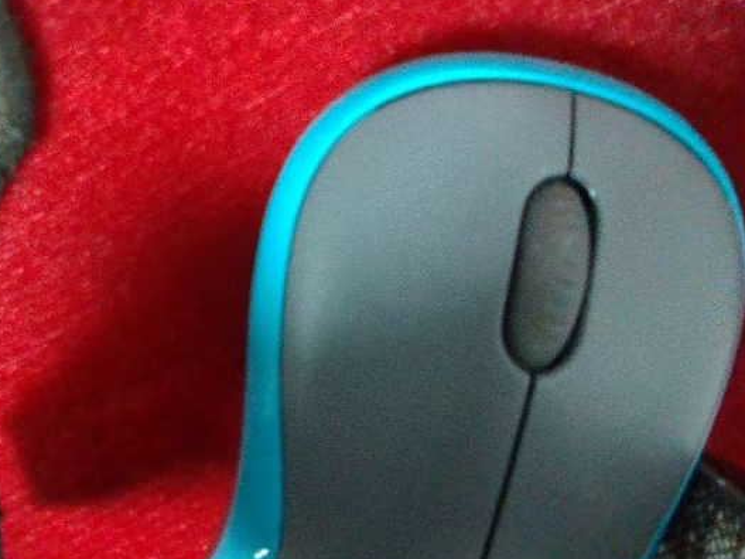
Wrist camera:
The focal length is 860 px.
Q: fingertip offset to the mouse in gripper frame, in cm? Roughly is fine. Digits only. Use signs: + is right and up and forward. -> (+2, +4, -1)
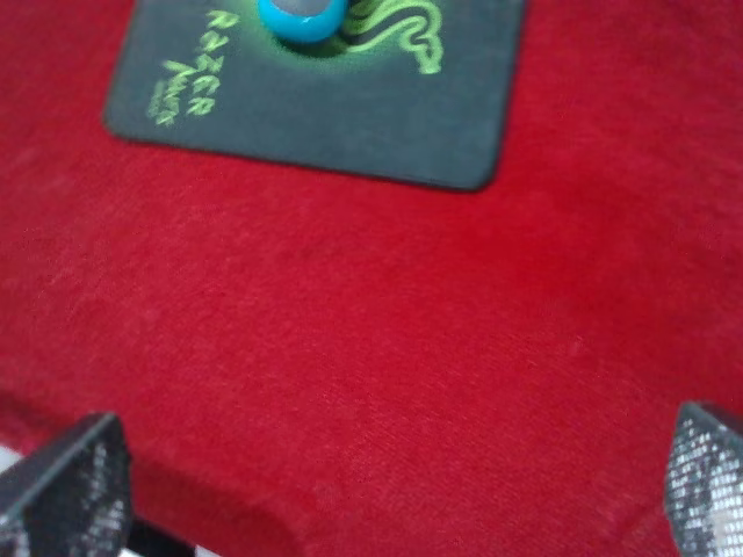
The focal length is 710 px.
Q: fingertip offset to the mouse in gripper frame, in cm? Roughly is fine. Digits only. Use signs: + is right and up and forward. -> (-3, +5, +35)
